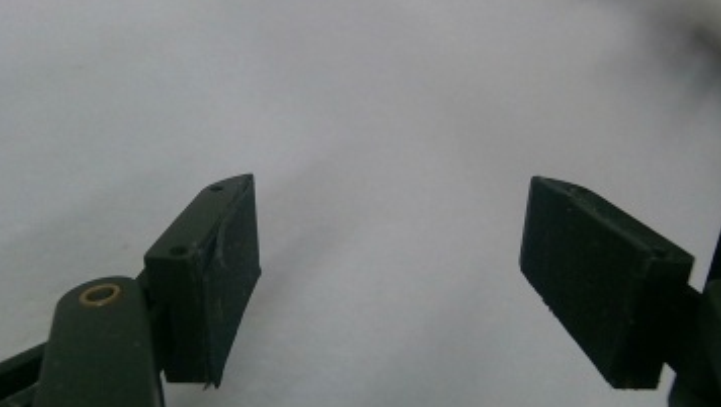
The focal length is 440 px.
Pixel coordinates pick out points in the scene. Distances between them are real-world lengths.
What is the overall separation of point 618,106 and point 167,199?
26.3cm

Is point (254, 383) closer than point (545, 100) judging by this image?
Yes

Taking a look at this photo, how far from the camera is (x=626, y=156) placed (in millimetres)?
254

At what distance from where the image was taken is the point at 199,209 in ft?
0.281

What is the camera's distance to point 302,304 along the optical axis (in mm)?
144

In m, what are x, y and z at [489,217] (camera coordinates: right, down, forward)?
(0.056, 0.006, 0.193)

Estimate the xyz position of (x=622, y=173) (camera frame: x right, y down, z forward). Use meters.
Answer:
(0.145, -0.017, 0.246)

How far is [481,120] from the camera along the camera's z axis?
21.6 centimetres

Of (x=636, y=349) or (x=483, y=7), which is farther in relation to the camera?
(x=483, y=7)

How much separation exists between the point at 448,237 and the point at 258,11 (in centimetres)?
12.6

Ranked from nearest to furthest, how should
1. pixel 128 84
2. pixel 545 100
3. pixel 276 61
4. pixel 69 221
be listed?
pixel 69 221
pixel 128 84
pixel 276 61
pixel 545 100

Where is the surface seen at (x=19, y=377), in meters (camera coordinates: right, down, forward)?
(-0.050, 0.025, 0.062)

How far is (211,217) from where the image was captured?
0.082 metres

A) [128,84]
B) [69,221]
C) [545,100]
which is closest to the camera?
[69,221]

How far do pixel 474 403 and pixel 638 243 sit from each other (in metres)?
0.104

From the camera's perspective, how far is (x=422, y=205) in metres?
0.180

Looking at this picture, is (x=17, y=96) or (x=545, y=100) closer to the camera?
(x=17, y=96)

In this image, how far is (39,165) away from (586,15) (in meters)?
0.327

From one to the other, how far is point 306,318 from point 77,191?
0.265 ft

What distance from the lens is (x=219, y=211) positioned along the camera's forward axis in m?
0.085

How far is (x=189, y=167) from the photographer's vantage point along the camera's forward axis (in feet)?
0.483

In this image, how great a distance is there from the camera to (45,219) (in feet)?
0.405
